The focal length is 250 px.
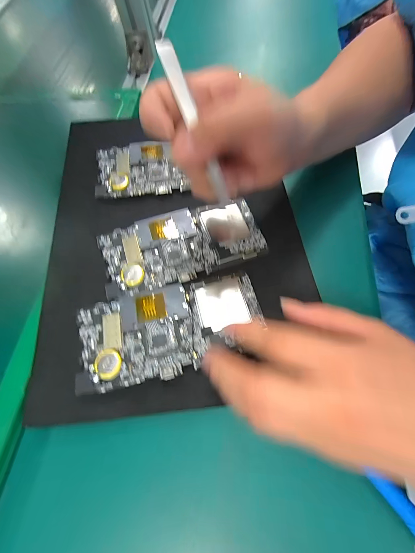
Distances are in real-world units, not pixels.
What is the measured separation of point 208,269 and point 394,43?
263 millimetres

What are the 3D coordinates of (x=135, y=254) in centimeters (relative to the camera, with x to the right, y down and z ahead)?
(-6.9, -2.1, 23.5)

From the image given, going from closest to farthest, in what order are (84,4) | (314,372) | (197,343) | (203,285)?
(314,372), (197,343), (203,285), (84,4)

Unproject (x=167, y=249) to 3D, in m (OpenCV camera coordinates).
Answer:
(-0.039, -0.027, 0.240)

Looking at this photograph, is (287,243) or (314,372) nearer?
(314,372)

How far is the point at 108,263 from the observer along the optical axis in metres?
0.234

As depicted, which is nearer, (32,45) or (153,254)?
(153,254)

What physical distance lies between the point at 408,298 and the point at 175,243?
10.00 inches

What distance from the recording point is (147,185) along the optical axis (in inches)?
10.66

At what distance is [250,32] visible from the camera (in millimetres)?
1021

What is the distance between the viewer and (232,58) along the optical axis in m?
1.149

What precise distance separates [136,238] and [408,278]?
11.61 inches

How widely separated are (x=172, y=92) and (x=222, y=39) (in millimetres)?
1271

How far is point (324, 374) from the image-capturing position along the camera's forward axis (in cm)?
13.2

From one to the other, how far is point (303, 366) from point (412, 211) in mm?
125

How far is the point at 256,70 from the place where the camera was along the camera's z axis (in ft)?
3.931

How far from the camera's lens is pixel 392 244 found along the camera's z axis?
0.283 metres

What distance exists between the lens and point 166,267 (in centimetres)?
23.1

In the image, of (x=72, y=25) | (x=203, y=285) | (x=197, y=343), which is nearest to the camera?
(x=197, y=343)

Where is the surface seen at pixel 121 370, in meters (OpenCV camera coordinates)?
(-0.068, 0.074, 0.193)

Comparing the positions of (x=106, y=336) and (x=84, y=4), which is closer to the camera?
(x=106, y=336)

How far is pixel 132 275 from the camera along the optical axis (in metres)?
0.225

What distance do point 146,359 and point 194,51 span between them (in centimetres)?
133.8
